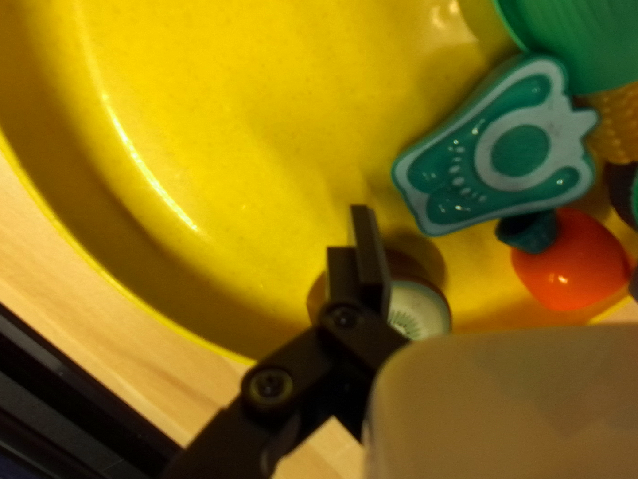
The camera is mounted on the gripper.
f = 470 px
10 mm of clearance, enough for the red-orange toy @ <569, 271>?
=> No
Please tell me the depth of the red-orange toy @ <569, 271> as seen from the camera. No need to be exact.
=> 153 mm, roughly.
